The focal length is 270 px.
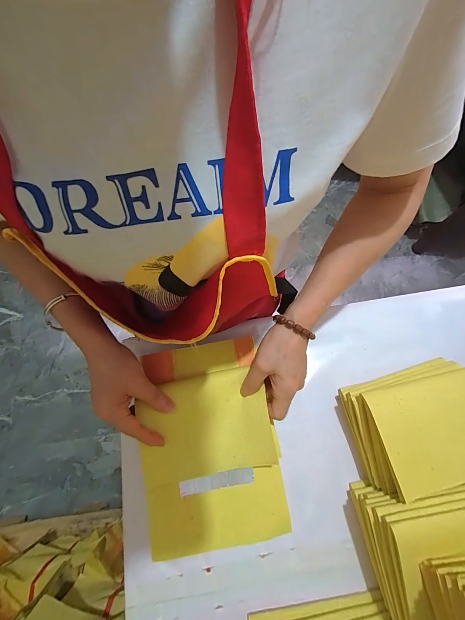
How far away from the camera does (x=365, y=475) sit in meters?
0.34

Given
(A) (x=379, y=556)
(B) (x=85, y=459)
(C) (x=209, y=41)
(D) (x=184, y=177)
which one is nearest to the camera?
(C) (x=209, y=41)

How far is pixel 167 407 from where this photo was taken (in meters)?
0.31

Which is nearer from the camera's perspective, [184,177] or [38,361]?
[184,177]

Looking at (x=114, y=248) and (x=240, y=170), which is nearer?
(x=240, y=170)

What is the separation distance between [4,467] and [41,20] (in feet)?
5.30

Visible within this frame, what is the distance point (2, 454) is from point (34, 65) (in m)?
1.60

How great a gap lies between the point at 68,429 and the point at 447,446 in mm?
1419

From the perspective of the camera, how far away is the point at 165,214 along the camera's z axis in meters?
0.16

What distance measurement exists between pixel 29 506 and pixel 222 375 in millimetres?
1344

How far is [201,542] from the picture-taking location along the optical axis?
0.29 metres

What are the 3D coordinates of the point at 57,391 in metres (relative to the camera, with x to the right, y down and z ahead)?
(-0.839, 0.390, 1.268)

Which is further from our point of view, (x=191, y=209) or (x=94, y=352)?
(x=94, y=352)

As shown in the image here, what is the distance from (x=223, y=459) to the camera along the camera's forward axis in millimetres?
309

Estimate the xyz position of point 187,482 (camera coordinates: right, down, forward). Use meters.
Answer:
(-0.052, 0.202, 0.310)

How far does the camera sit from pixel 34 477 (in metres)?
1.14

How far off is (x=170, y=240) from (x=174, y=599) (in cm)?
41.5

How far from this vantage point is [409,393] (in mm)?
312

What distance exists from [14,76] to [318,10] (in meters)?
0.14

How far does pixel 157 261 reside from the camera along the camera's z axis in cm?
17.8

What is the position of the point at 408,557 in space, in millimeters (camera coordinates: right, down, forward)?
(164, 231, 247)

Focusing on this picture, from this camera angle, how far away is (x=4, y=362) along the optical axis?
132.8 centimetres

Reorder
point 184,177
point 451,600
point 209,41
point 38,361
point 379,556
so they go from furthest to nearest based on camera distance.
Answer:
point 38,361 > point 379,556 > point 451,600 > point 184,177 > point 209,41
